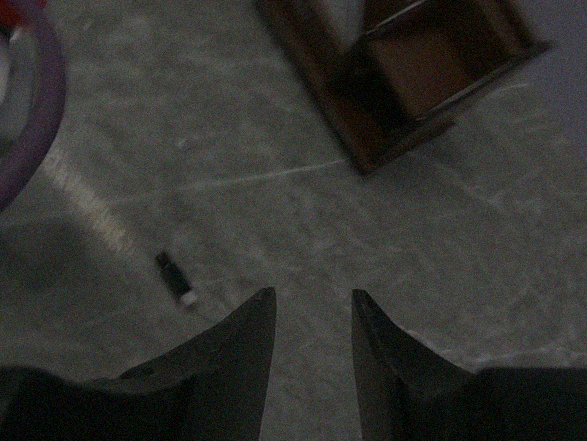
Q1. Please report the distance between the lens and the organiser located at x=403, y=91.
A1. Roughly 317mm.

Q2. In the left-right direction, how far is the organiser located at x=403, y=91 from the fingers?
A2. Right by 63mm.

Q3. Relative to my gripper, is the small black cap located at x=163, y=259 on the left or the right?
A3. Left.

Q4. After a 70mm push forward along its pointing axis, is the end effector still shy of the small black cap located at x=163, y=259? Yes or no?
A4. Yes.

